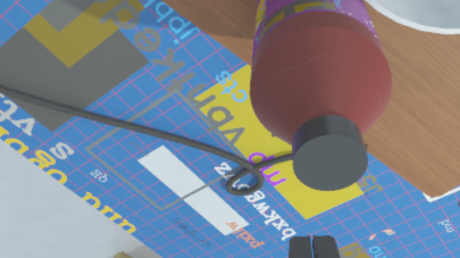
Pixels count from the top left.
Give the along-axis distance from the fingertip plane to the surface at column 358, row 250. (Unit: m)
0.219

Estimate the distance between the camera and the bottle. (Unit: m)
0.189

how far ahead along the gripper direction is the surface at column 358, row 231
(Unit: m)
0.219

